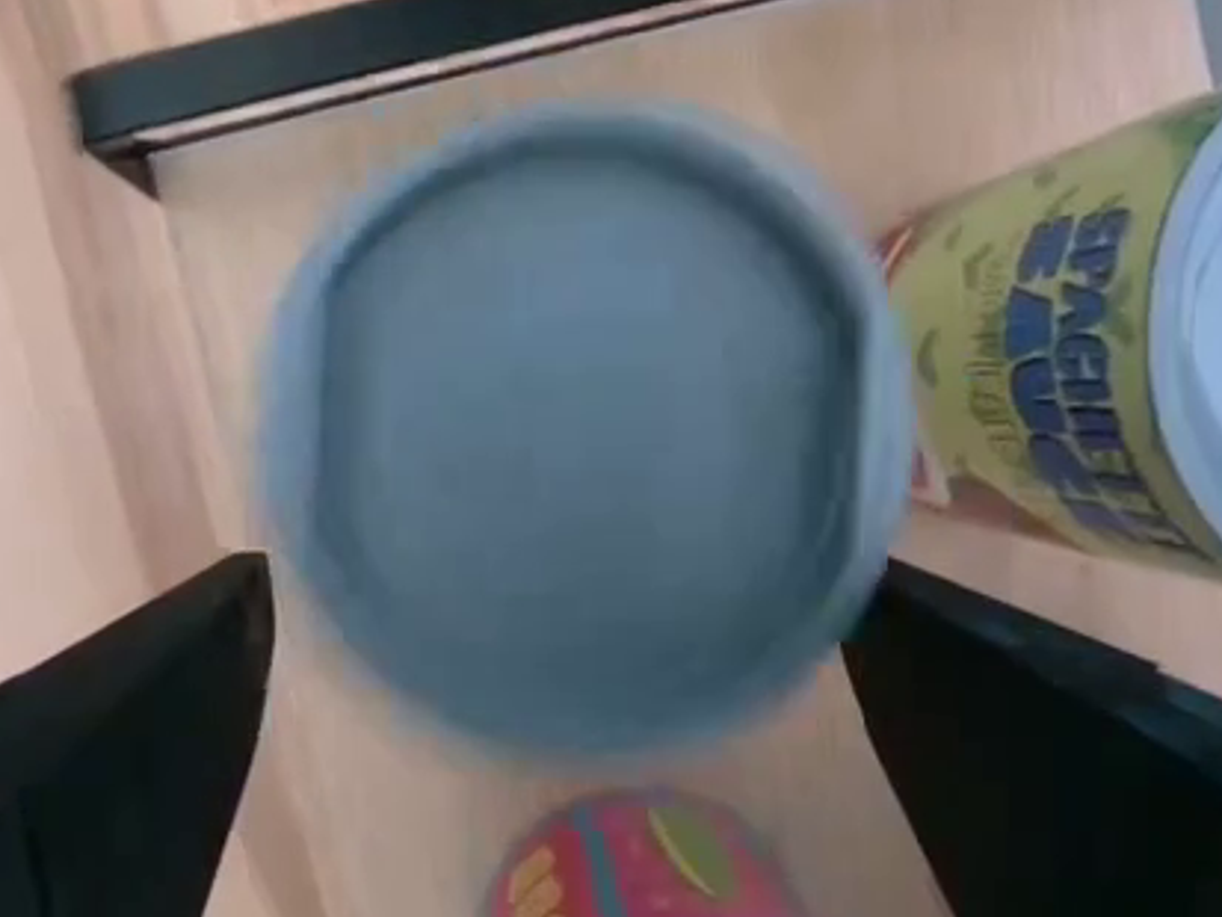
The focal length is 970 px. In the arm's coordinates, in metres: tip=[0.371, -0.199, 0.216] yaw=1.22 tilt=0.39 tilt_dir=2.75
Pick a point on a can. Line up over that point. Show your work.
Can: at (1158, 303)
Where the gripper would land: (573, 585)
Offset right in the image ≈ 0.058 m
Offset up in the image ≈ 0.030 m
Image right, in the arm's axes = (cos(yaw), sin(yaw)) = (cos(1.22), sin(1.22)) = (0.344, 0.939)
Image up, in the arm's axes = (-sin(yaw), cos(yaw)) = (-0.939, 0.344)
Move = offset right × image right + offset up × image up = 0.058 × (0.344, 0.939) + 0.030 × (-0.939, 0.344) = (-0.008, 0.065) m
Goal = tip + move = (0.371, -0.199) + (-0.008, 0.065) = (0.363, -0.134) m
Length of the move = √((-0.008)² + 0.065²) = 0.065 m
Lined up already (within 0.02 m)? 0.065 ≥ 0.02, so no
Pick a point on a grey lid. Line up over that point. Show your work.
Grey lid: at (587, 421)
Where the gripper would land: (573, 585)
Offset right in the image ≈ 0.001 m
Offset up in the image ≈ 0.018 m
Image right, in the arm's axes = (cos(yaw), sin(yaw)) = (cos(1.22), sin(1.22)) = (0.344, 0.939)
Image up, in the arm's axes = (-sin(yaw), cos(yaw)) = (-0.939, 0.344)
Move = offset right × image right + offset up × image up = 0.001 × (0.344, 0.939) + 0.018 × (-0.939, 0.344) = (-0.017, 0.007) m
Goal = tip + move = (0.371, -0.199) + (-0.017, 0.007) = (0.354, -0.192) m
Length of the move = √((-0.017)² + 0.007²) = 0.018 m
Lined up already (within 0.02 m)? 0.018 < 0.02, so yes
